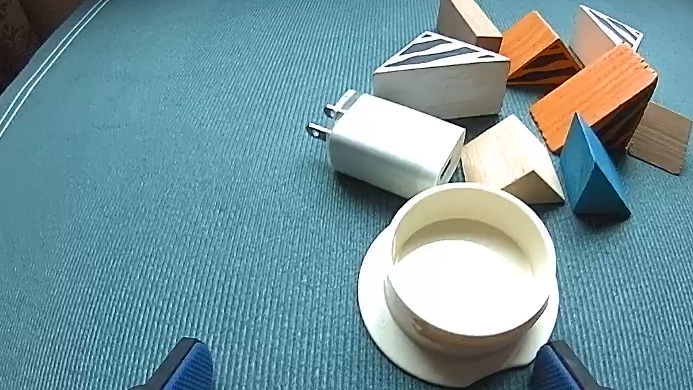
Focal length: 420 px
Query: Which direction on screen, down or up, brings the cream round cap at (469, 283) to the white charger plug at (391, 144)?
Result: up
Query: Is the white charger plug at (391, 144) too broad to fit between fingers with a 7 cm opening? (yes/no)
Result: no
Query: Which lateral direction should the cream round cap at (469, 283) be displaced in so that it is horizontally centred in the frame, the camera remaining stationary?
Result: left
